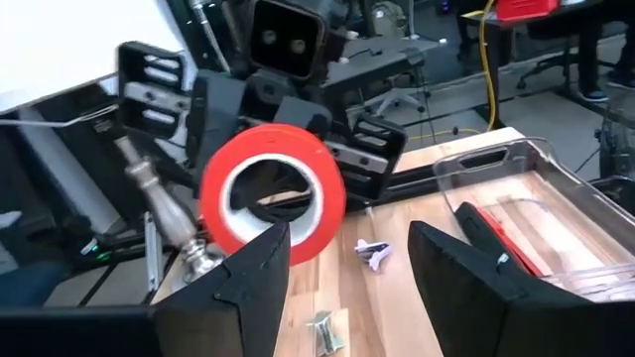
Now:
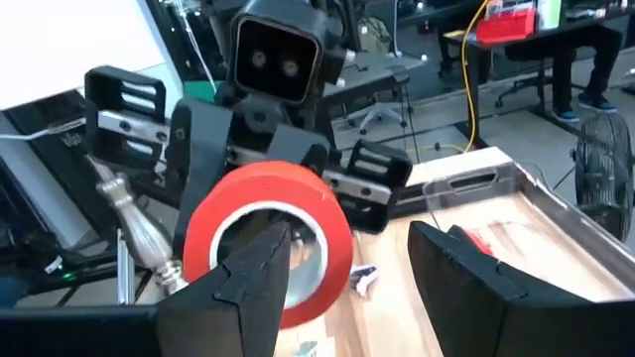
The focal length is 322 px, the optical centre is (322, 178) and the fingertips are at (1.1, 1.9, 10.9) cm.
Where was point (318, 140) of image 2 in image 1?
[321, 111]
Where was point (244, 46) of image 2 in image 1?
[257, 24]
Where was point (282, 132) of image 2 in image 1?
[288, 102]
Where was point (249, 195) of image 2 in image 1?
[255, 147]
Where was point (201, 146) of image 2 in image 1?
[217, 112]
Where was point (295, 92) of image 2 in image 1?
[301, 68]
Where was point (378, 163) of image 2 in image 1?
[377, 136]
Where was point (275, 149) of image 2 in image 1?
[281, 117]
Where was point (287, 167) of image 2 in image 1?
[290, 128]
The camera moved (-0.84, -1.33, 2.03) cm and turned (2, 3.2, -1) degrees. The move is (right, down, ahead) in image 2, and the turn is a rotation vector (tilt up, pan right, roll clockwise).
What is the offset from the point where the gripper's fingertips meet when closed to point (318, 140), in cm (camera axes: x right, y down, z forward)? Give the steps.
Match in image 1: (321, 111)
Lens distortion: small
Without the rotation = (321, 111) rotated by (-2, -3.2, 1) degrees = (304, 122)
Disparity in y = 122 - 140 = -18 px
Pixels from centre = 122 - 178 = -56 px
Depth = (focal length * move down - pixels from centre * move ahead) / disparity = (322 * (-1.33) - (-56) * 2.03) / (-18) = (-428.26 - (-113.68)) / (-18) = -314.58 / (-18) = 17.5 cm
Right of the camera = (x - centre x) * depth / focal length = (318 - 322) * 17.5 / 322 = -0.2 cm
Down from the camera = (y - centre y) * depth / focal length = (140 - 178) * 17.5 / 322 = -2.1 cm
Offset = (right, down, depth) - fingertips = (-0.2, -2.1, 17.5) - (1.1, 1.9, 10.9) = (-1.3, -4.0, 6.6) cm
Between the fingers? no
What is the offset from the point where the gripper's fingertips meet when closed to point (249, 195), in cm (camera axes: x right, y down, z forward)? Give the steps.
Match in image 1: (255, 147)
Lens distortion: small
Without the rotation = (255, 147) rotated by (-2, -3.2, 1) degrees = (237, 157)
Disparity in y = 157 - 195 = -38 px
Pixels from centre = 157 - 178 = -21 px
Depth = (focal length * move down - pixels from centre * move ahead) / disparity = (322 * (-1.33) - (-21) * 2.03) / (-38) = (-428.26 - (-42.63)) / (-38) = -385.63 / (-38) = 10.1 cm
Right of the camera = (x - centre x) * depth / focal length = (249 - 322) * 10.1 / 322 = -2.3 cm
Down from the camera = (y - centre y) * depth / focal length = (195 - 178) * 10.1 / 322 = 0.5 cm
Offset = (right, down, depth) - fingertips = (-2.3, 0.5, 10.1) - (1.1, 1.9, 10.9) = (-3.4, -1.4, -0.8) cm
Between the fingers? maybe
